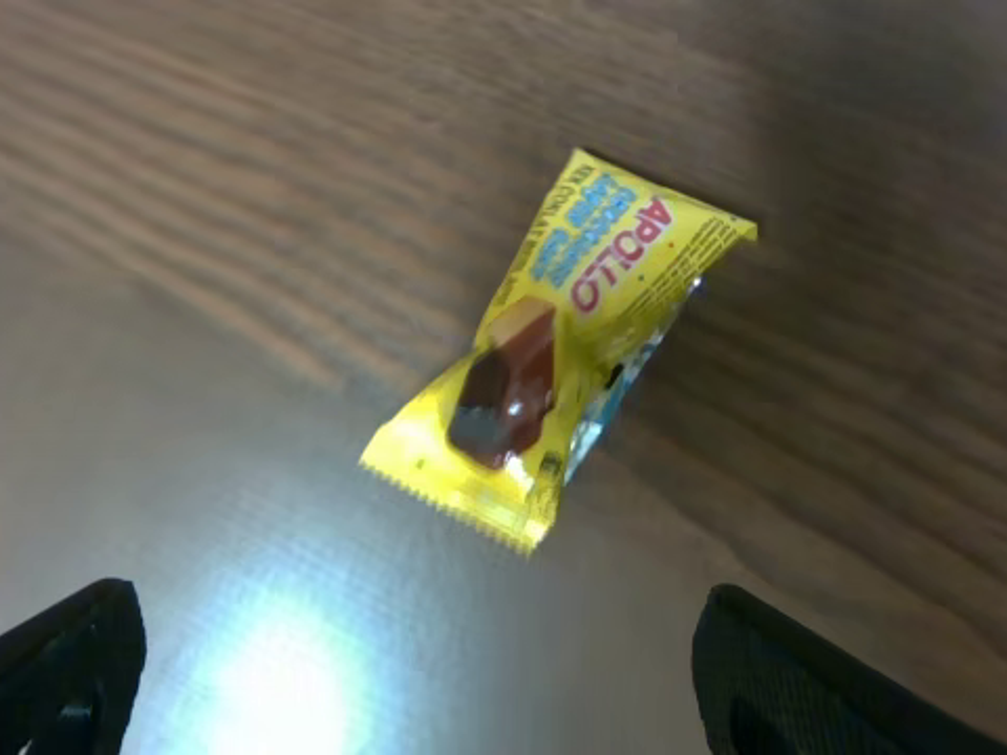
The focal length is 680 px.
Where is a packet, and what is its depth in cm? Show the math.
Pixel: (481, 447)
Edge pixels: (443, 508), (668, 189)
Apparent size = √((668 - 443)² + (508 - 189)²) = 390 px
Real size ≈ 10.6 cm
Distance = focal length · real size / apparent size = 680 · 10.6 / 390 = 18.5 cm
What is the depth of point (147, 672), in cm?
21.7
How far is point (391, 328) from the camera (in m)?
0.214
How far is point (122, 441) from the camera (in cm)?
22.4
